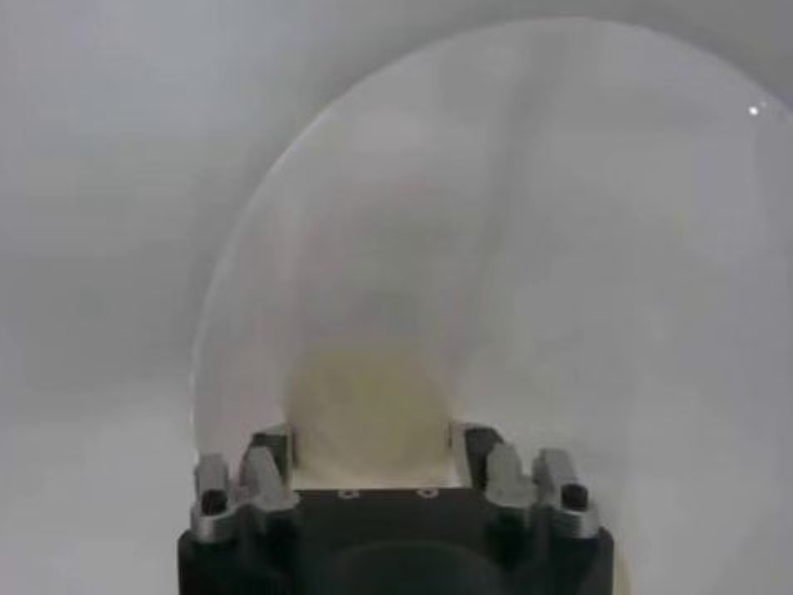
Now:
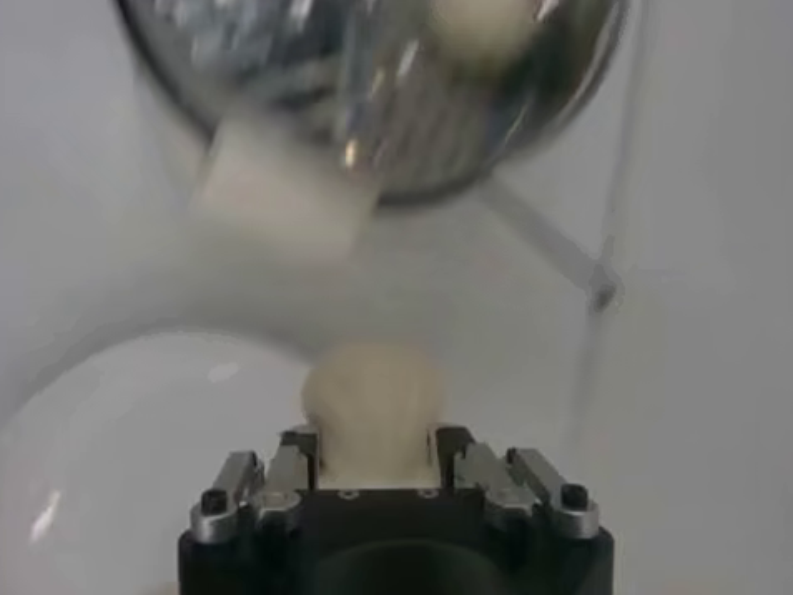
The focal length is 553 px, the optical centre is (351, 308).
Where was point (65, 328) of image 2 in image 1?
[274, 81]
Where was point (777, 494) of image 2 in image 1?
out of view
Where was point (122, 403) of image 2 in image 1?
[397, 195]
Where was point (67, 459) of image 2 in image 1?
[328, 304]
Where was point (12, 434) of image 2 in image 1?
[236, 271]
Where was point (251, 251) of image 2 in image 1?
out of view
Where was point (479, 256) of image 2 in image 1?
out of view
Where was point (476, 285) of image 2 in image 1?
out of view
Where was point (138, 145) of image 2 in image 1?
out of view
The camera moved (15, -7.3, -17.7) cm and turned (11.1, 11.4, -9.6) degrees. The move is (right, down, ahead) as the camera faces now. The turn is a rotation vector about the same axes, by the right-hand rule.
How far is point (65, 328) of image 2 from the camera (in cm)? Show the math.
Match in image 1: (274, 81)
Lens distortion: small
Corrected for the turn = (274, 81) rotated by (-11.1, -11.4, 9.6) degrees = (196, 173)
Disparity in y = 173 − 328 = -155 px
Pixels from centre = 173 − 308 = -135 px
Depth = (focal length × move down − pixels from centre × move ahead) ÷ disparity = (553 × (-7.3) − (-135) × (-17.7)) ÷ (-155) = (-4036.9 − 2389.5) ÷ (-155) = -6426.4 ÷ (-155) = 41.5 cm
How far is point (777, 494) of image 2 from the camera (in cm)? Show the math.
Match in image 1: out of view, so can't triangulate
Depth ≈ 62.1 cm
